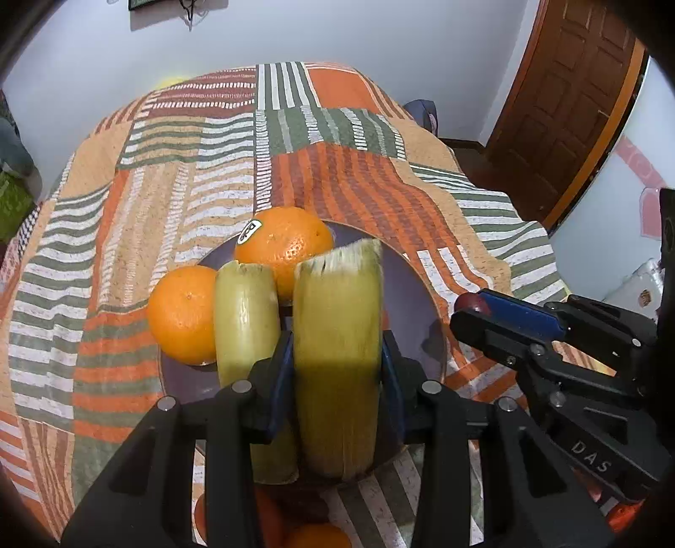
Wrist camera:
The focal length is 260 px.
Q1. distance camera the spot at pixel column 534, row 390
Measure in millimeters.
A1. 65 mm

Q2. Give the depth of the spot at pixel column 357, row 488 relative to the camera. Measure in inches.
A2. 4.4 in

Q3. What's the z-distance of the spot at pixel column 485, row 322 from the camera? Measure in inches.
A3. 4.1 in

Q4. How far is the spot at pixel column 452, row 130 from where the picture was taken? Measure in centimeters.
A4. 159.3 cm

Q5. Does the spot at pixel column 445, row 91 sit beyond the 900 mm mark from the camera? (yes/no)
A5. yes

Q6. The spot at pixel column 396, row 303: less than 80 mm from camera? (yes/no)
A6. no

